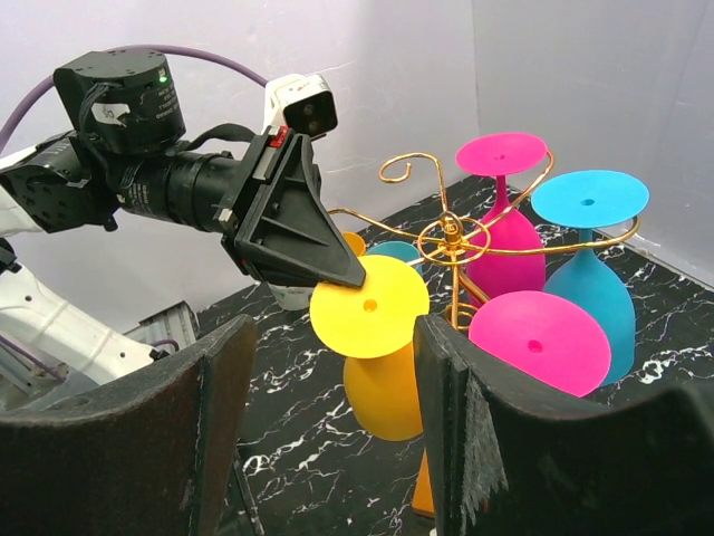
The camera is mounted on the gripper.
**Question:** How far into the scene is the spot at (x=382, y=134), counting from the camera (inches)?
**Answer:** About 34.9 in

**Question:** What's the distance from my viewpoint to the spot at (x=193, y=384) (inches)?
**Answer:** About 3.5 in

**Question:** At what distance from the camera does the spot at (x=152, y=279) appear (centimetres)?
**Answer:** About 83.4 cm

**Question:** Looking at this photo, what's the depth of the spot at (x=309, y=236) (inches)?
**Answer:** About 11.4 in

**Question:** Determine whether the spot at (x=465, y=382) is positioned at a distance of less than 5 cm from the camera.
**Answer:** No

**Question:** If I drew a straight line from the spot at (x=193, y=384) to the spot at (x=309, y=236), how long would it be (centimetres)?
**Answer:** About 20.8 cm

